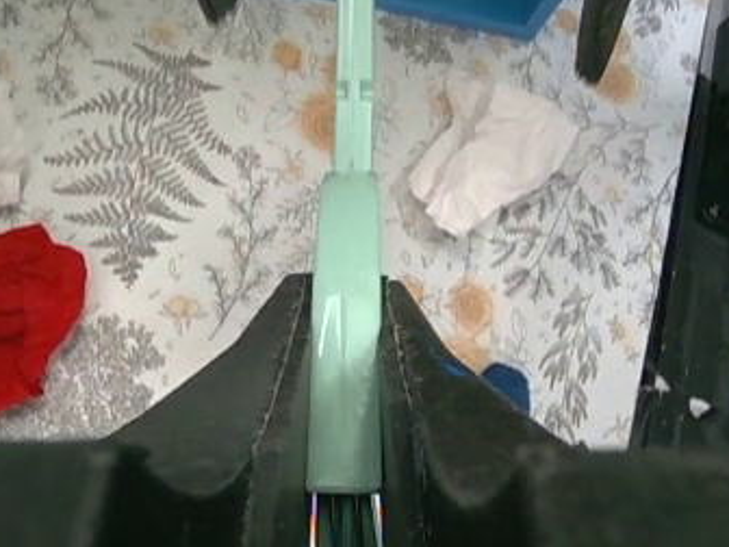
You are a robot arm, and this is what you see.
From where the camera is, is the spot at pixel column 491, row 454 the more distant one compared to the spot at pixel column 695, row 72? no
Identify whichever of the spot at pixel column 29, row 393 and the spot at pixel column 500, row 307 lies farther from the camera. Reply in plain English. I think the spot at pixel column 500, row 307.
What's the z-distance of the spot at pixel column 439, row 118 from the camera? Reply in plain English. Approximately 21.9 inches.
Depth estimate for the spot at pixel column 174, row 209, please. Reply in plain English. About 19.0 inches from the camera.
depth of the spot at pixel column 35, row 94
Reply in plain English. Maybe 19.0 inches.
